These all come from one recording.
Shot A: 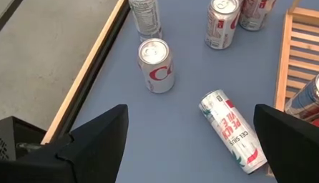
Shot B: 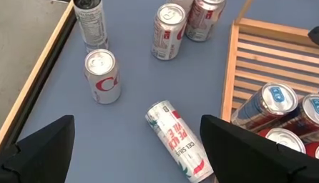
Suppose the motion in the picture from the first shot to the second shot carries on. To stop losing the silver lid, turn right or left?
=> Left.
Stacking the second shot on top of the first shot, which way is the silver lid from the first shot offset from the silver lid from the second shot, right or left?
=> Right.
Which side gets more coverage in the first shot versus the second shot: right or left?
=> Left.
